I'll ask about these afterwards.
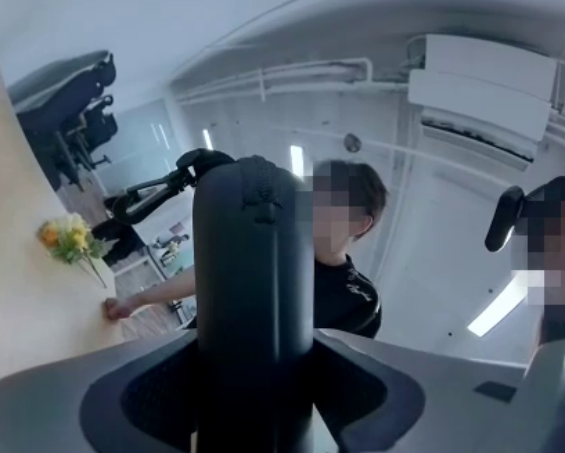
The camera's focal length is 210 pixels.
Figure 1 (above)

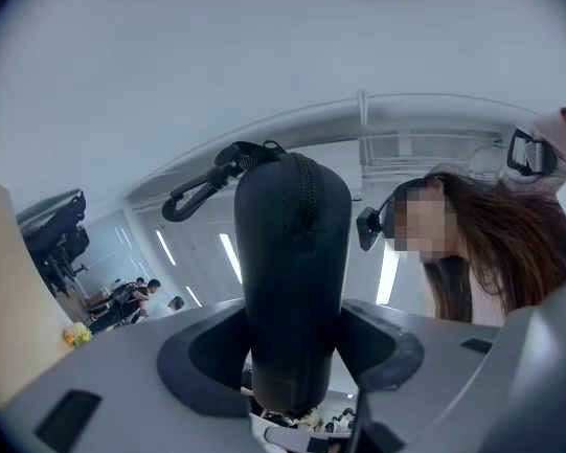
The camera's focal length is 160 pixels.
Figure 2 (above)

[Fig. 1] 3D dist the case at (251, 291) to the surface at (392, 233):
300.3 cm
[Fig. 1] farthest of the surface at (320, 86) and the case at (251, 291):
the surface at (320, 86)
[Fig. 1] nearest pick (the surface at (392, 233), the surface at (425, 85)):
the surface at (425, 85)
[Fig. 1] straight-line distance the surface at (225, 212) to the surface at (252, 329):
5.2 cm
